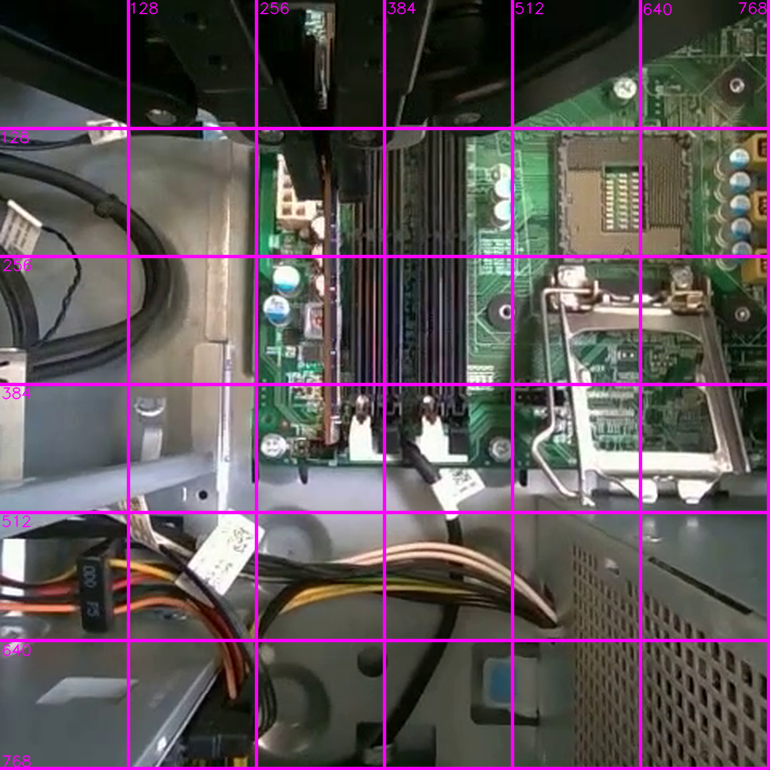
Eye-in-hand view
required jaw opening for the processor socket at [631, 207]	4cm.
